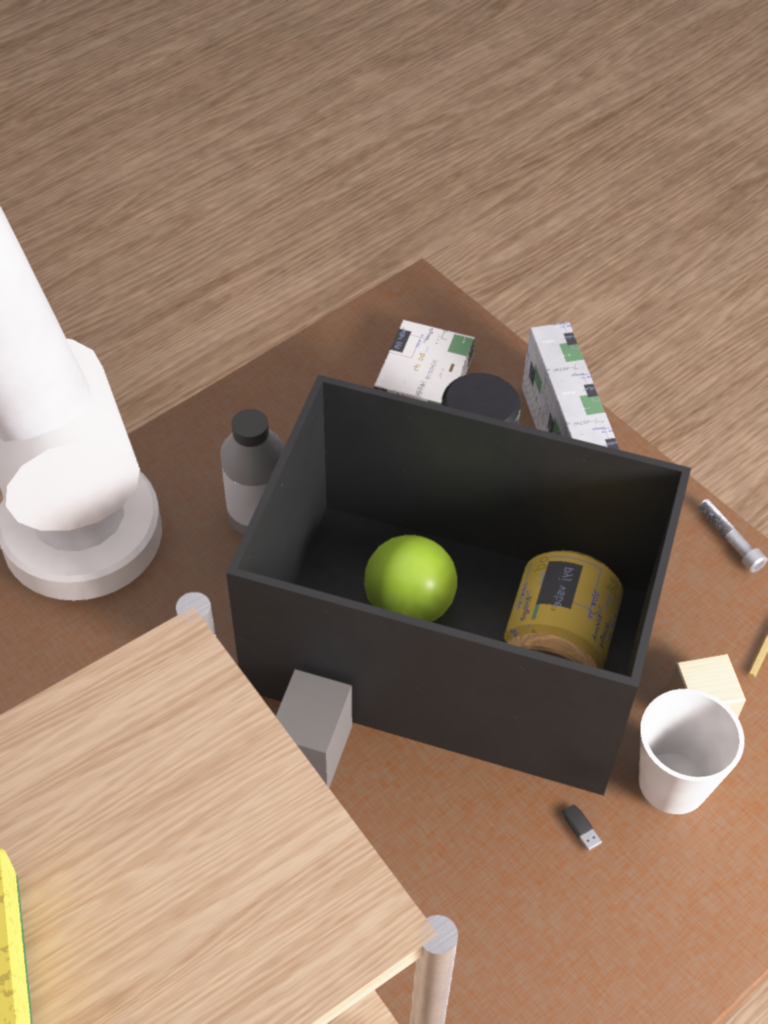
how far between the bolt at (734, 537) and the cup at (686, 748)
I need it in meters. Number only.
0.21

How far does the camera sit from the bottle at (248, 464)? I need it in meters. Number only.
1.18

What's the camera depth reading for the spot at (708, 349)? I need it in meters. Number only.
2.56

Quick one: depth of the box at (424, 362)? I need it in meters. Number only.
1.35

